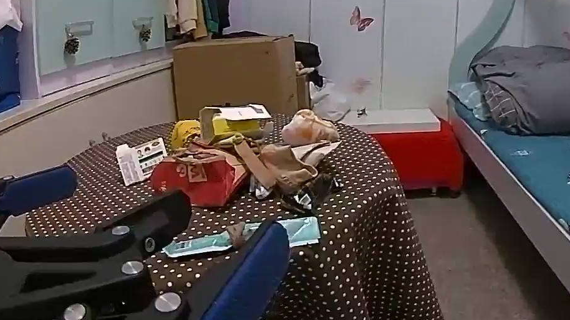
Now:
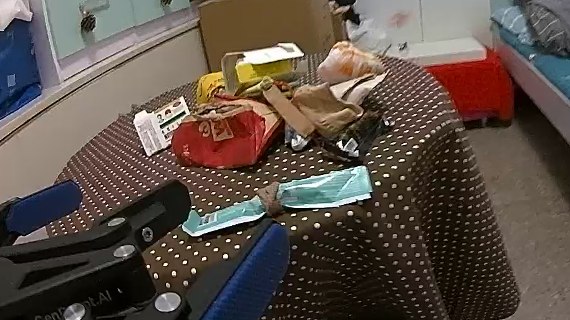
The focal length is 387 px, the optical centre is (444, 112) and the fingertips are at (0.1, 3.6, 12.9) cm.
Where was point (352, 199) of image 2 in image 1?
[303, 242]
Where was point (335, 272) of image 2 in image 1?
[281, 306]
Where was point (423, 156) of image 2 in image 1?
[365, 215]
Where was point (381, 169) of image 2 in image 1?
[328, 221]
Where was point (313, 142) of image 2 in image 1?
[274, 193]
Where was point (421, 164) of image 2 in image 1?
[363, 221]
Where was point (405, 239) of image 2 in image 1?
[345, 282]
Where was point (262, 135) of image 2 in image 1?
[231, 182]
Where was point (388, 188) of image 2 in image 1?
[334, 237]
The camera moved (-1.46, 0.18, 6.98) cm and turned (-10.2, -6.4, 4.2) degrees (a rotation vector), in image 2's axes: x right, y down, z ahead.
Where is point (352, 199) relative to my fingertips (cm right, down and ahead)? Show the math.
In image 1: (303, 242)
Lens distortion: too large to triangulate
Depth by eye ~ 27.5 cm
Right of the camera ~ -6.8 cm
Down from the camera ~ 6.5 cm
Offset = (right, down, depth) - fingertips = (-6.8, 6.5, 27.5) - (0.1, 3.6, 12.9) = (-6.9, 2.9, 14.6) cm
Would closing now pinch that exact spot? no
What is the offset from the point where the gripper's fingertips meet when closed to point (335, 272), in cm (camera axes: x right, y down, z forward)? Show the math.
In image 1: (281, 306)
Lens distortion: too large to triangulate
Depth by eye ~ 30.0 cm
Right of the camera ~ -9.3 cm
Down from the camera ~ 13.8 cm
Offset = (right, down, depth) - fingertips = (-9.3, 13.8, 30.0) - (0.1, 3.6, 12.9) = (-9.4, 10.2, 17.1) cm
Would closing now pinch that exact spot? no
